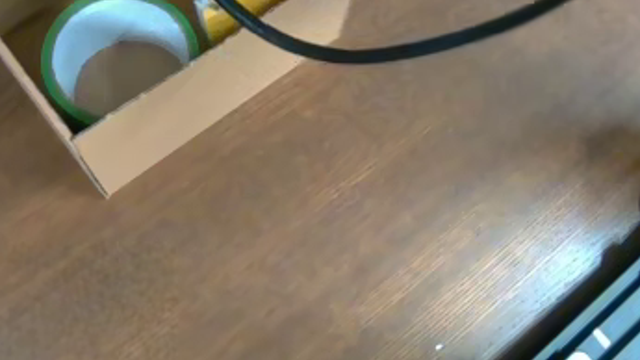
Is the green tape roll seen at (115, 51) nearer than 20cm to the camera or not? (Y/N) N.
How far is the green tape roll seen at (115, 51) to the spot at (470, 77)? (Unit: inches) Roughly 9.6in.
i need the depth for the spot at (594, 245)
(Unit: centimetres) Roughly 41.4cm.
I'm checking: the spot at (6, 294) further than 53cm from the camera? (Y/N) N.
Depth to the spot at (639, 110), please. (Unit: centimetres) Roughly 45.0cm.
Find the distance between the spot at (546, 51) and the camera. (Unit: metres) Roughly 0.452m.
